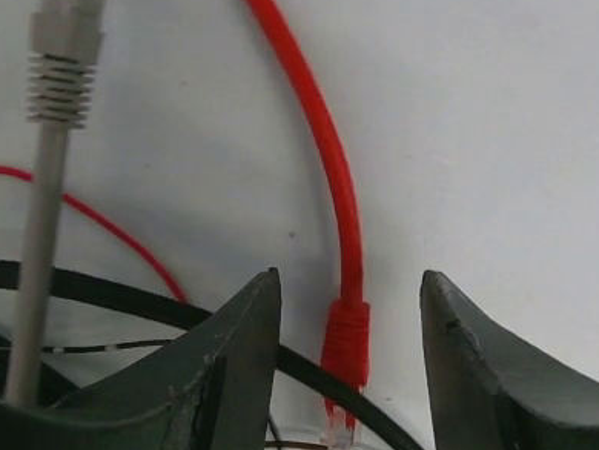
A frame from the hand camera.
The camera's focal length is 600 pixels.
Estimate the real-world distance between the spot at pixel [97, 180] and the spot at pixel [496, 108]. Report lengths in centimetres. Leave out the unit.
11
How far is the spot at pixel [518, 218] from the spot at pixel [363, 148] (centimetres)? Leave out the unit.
5
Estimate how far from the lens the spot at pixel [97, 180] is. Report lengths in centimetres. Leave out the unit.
16
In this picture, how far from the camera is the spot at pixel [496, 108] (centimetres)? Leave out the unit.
16
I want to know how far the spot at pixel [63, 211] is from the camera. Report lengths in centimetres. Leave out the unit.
16
